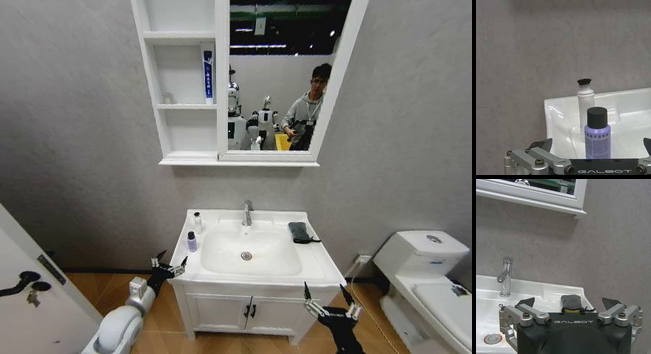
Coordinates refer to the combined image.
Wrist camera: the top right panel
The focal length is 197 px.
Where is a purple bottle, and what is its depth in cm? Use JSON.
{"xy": [597, 130], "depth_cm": 31.8}
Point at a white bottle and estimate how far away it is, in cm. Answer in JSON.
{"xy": [586, 102], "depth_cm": 44.2}
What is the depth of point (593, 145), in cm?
32.4
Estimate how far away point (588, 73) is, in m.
0.594
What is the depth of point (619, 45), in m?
0.593
